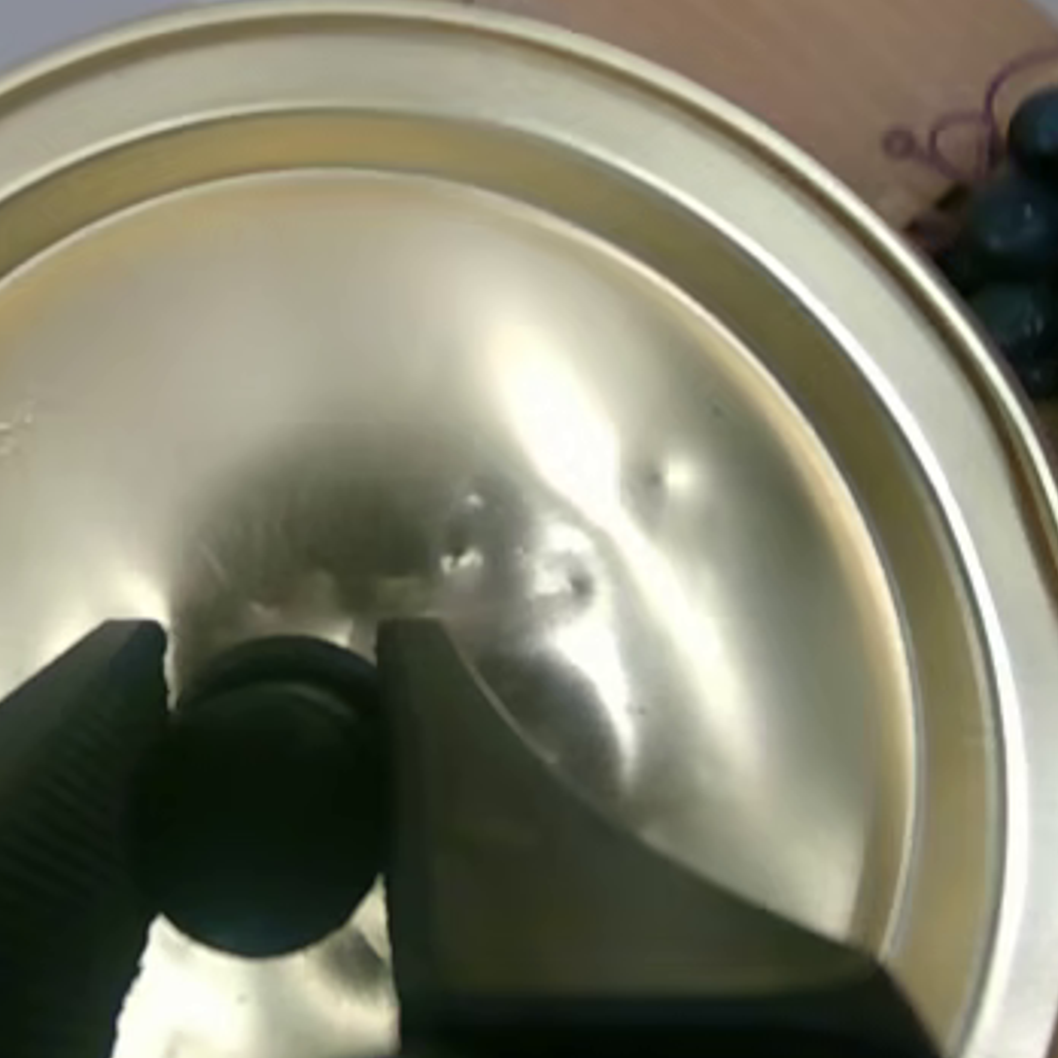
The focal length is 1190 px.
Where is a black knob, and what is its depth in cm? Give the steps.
Pixel: (272, 813)
Edges: (262, 639), (262, 956)
Apparent span = 956 - 639 = 317 px
Real span: about 3.1 cm
Depth = focal length * real span / apparent span = 1190 * 3.1 / 317 = 11.6 cm
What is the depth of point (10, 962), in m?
0.079
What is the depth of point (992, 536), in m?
0.125
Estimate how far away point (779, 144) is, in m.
0.129
